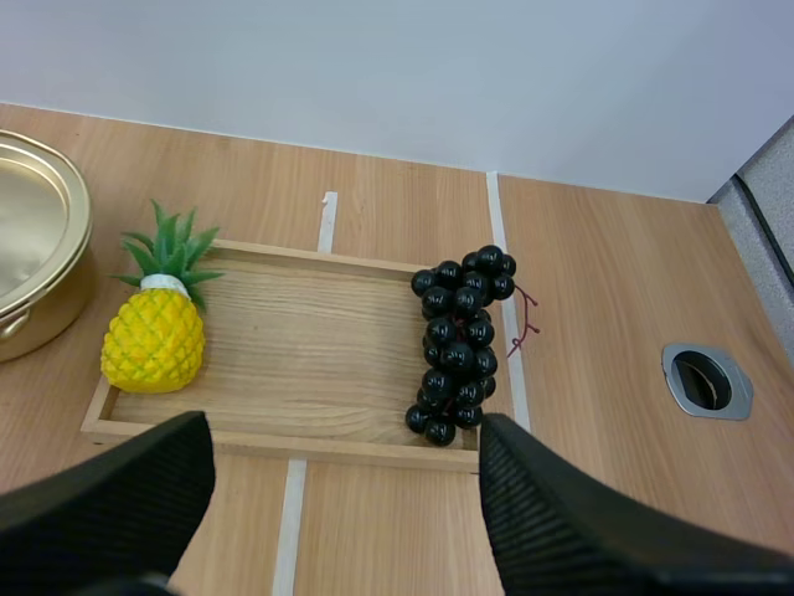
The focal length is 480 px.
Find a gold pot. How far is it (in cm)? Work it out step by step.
Location: (45, 201)
Opposite edges: (47, 147), (47, 340)
Apparent size = 340 − 147 = 193 px
Physical size ≈ 13.7 cm
Depth = focal length × physical size / apparent size = 480 × 13.7 / 193 = 34.1 cm
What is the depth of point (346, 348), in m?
0.370
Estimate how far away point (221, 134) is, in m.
0.480
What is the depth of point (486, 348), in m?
0.325
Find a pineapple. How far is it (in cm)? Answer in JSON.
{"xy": [153, 347], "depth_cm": 28.6}
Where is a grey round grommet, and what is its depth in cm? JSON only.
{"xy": [707, 381], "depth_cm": 42.2}
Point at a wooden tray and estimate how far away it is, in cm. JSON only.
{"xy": [313, 371], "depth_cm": 35.5}
